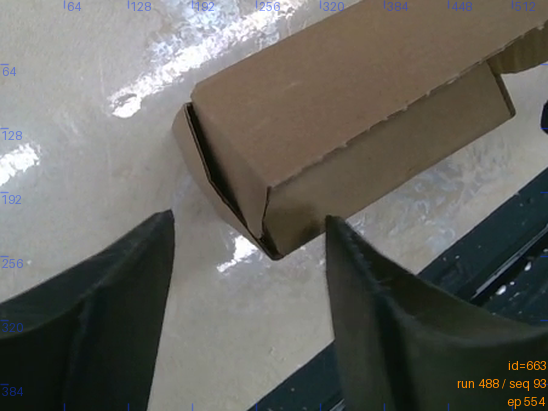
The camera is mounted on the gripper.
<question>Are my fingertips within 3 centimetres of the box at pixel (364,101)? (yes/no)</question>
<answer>no</answer>
